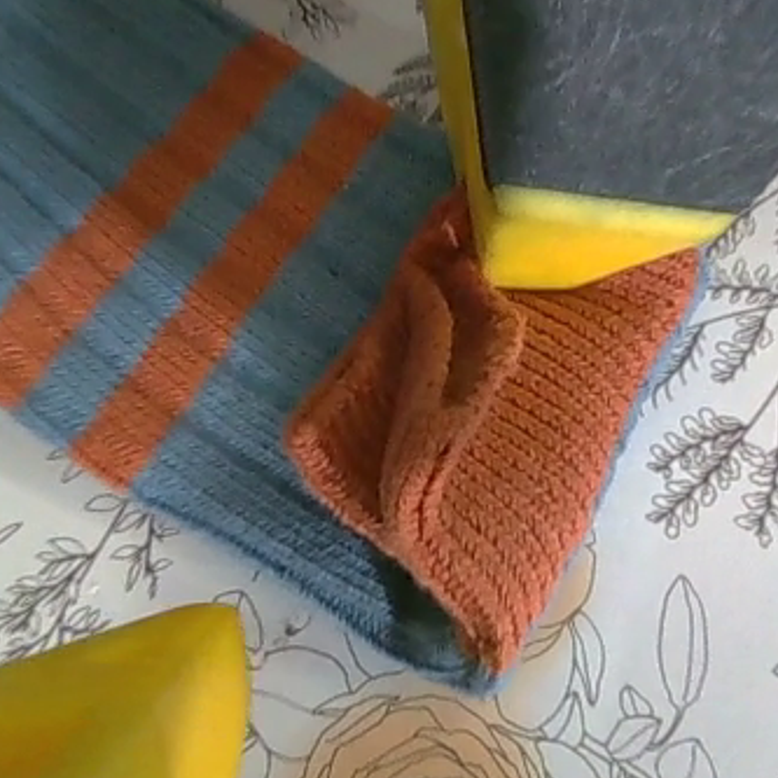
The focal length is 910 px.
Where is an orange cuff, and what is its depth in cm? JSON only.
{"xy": [466, 424], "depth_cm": 11.4}
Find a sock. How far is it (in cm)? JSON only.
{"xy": [24, 162], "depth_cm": 14.4}
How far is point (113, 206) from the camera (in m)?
0.145
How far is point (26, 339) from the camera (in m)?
0.135
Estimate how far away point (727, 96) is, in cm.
11.0
